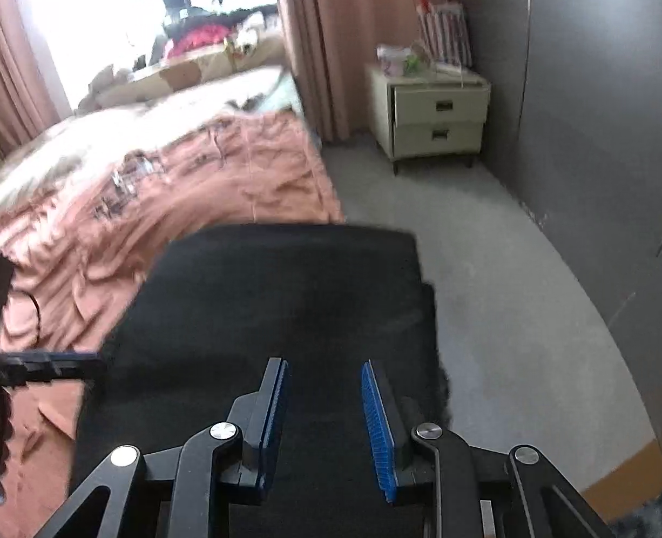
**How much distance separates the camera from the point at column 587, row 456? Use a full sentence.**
The range from the camera to the point at column 587, row 456 is 59.6 centimeters.

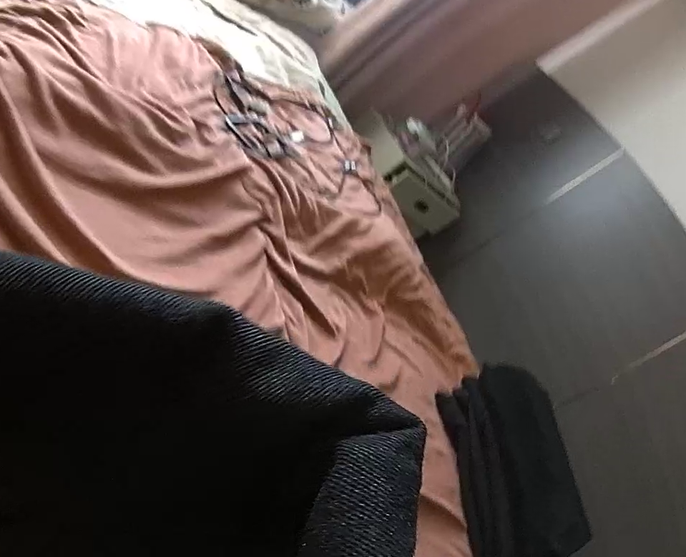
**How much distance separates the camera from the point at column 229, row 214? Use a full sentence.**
The range from the camera to the point at column 229, row 214 is 50.1 centimeters.

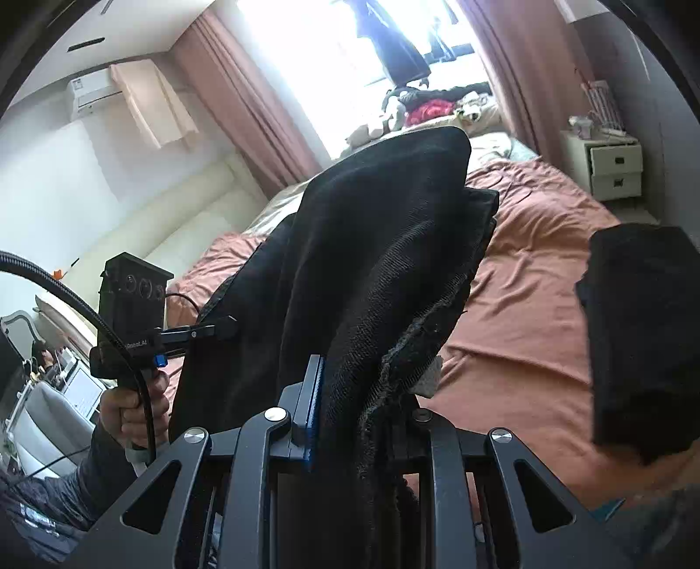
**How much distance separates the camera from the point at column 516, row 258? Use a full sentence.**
The range from the camera to the point at column 516, row 258 is 48.9 centimeters.

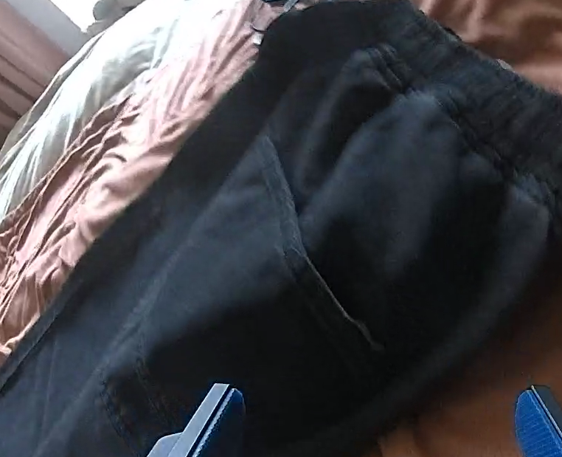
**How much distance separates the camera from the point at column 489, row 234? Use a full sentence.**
The range from the camera to the point at column 489, row 234 is 15.6 centimeters.

